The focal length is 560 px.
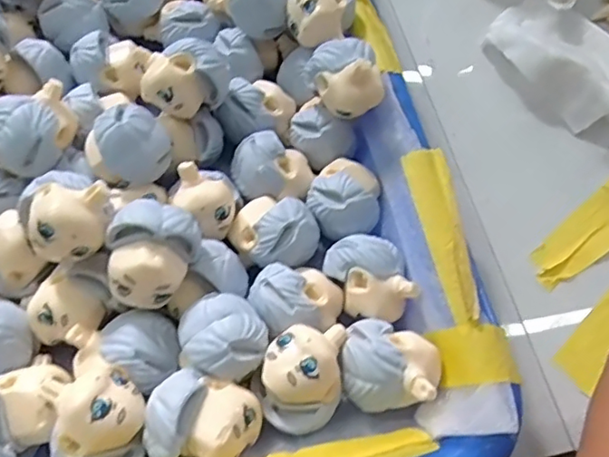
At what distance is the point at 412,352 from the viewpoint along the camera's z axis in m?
0.15

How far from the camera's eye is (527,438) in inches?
6.45

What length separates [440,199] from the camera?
16.9 cm

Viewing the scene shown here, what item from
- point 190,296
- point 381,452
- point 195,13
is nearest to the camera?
point 381,452

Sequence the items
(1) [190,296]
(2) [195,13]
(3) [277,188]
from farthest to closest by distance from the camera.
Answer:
1. (2) [195,13]
2. (3) [277,188]
3. (1) [190,296]

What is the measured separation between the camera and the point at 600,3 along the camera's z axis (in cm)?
26.2

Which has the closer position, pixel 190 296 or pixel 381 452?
pixel 381 452

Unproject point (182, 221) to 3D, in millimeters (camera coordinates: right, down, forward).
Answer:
(-32, -2, 147)

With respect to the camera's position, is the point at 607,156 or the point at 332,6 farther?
the point at 607,156

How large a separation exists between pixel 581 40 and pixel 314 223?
15.6 cm

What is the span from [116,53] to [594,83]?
17.8 cm

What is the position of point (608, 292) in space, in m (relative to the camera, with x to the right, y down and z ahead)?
(0.101, 0.021, 0.187)

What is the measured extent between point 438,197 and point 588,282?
0.07 meters

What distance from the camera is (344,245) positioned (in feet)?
0.55

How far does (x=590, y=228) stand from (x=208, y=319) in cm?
14.0

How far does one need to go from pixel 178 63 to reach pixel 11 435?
0.375 feet

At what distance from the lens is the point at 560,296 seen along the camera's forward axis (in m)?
0.19

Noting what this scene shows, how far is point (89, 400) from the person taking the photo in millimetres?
131

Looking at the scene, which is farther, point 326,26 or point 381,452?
point 326,26

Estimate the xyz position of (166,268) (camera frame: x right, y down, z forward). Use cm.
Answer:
(-3.6, 1.0, 14.5)

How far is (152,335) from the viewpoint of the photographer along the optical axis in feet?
0.49

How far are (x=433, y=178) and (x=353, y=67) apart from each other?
0.136 ft

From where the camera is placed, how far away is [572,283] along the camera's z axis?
0.619 feet
